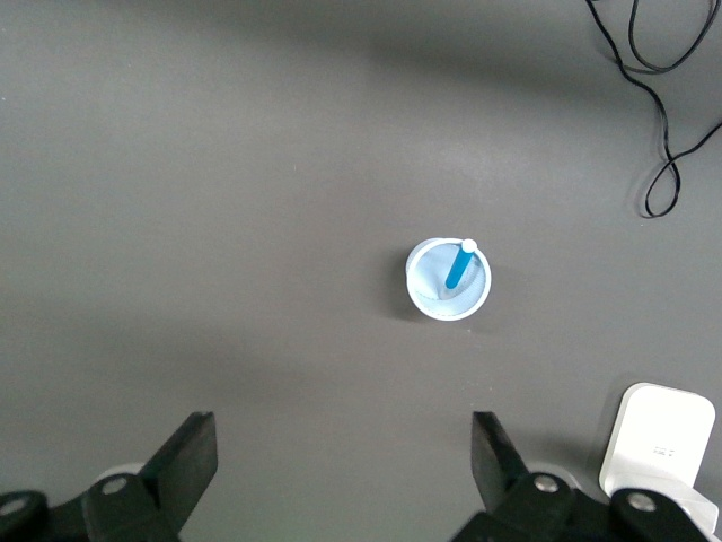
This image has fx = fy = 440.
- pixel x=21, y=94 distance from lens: 546 mm
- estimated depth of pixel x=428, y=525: 612 mm
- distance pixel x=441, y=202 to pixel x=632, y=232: 248 mm
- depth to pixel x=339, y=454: 600 mm
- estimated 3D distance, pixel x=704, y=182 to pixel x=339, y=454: 592 mm
